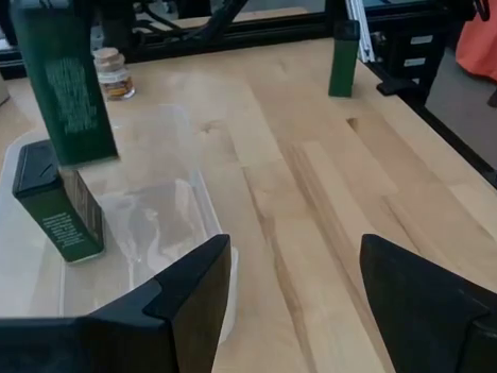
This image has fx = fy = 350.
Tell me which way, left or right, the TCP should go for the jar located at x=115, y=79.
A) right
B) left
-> B)
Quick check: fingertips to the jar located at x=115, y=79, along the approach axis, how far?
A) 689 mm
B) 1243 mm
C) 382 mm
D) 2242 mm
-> C)
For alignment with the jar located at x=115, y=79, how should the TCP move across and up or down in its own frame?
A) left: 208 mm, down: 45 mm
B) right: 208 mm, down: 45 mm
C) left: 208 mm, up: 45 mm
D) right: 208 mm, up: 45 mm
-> C)
